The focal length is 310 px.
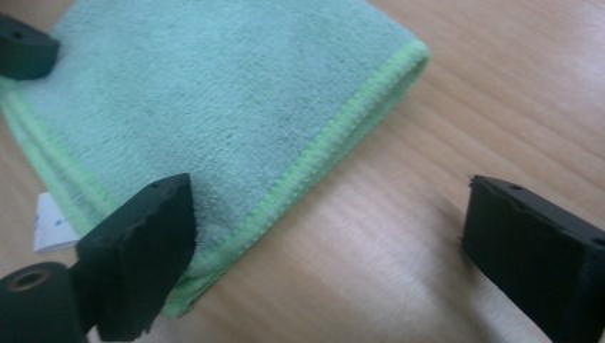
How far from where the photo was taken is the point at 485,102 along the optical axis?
0.391 ft

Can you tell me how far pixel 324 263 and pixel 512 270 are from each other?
49mm

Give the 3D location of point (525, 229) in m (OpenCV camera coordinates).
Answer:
(0.048, 0.012, 0.065)

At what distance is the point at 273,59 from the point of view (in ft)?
0.307

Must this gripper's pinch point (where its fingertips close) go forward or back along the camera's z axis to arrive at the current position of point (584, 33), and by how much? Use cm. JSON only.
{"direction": "forward", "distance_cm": 2.0}

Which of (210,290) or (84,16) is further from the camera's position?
(84,16)

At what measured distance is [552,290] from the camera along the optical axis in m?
0.060

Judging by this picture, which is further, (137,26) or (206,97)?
(137,26)

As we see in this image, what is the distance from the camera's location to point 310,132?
88 millimetres

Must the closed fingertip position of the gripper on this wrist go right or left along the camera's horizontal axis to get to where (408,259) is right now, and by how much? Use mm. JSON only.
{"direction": "right", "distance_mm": 24}

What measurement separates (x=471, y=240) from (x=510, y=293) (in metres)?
0.016

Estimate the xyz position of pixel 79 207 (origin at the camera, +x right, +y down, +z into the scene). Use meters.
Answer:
(-0.067, 0.011, 0.093)

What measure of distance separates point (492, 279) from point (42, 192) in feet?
0.479

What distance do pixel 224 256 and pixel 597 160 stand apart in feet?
0.425

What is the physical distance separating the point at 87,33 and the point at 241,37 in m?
0.070

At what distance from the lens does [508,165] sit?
10.8 cm

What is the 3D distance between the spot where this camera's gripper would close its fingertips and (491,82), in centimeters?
8.0

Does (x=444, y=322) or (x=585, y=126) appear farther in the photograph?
(x=585, y=126)

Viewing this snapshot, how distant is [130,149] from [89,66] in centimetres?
4.9

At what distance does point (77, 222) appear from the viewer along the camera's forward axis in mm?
92

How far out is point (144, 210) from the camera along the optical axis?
66mm

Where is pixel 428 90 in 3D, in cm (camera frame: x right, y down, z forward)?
(5.0, -3.2, 12.2)

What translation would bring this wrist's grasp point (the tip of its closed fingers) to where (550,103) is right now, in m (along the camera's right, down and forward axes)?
(0.086, -0.032, 0.006)

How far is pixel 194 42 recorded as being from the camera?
0.100 metres

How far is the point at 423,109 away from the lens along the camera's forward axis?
0.119 metres
